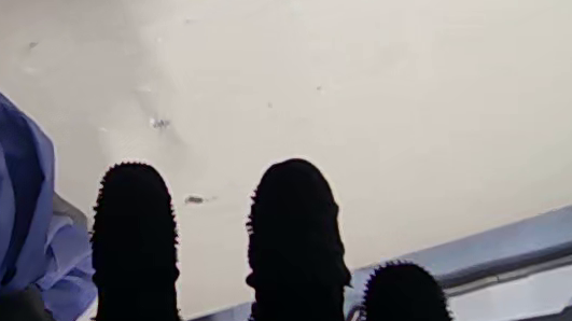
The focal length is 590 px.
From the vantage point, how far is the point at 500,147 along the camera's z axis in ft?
1.346

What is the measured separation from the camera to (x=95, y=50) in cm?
22.1

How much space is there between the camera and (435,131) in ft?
1.202

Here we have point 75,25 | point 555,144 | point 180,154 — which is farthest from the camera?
point 555,144

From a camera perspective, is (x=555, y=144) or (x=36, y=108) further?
(x=555, y=144)

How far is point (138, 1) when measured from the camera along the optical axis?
207 millimetres

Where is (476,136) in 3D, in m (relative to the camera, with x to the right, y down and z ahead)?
(0.114, -0.015, 0.388)

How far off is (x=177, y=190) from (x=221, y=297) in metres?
0.241

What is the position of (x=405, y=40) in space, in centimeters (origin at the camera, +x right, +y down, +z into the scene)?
(5.2, -5.4, 27.9)

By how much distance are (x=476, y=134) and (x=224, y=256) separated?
200 mm

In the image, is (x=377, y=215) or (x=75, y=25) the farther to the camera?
(x=377, y=215)

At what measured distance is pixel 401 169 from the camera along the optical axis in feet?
1.306

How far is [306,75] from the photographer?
0.278 m

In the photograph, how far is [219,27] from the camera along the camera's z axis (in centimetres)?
23.3

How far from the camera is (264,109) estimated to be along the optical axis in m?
0.291

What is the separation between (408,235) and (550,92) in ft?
0.642

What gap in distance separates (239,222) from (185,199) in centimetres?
6.3

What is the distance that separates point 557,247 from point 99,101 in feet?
1.525

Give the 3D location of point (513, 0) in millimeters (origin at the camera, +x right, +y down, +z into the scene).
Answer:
(97, -70, 279)

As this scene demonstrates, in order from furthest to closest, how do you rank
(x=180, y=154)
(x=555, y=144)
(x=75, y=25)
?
(x=555, y=144) > (x=180, y=154) > (x=75, y=25)

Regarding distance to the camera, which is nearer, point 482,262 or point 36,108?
point 36,108

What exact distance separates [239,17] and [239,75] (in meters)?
0.036

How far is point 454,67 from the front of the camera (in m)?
0.310
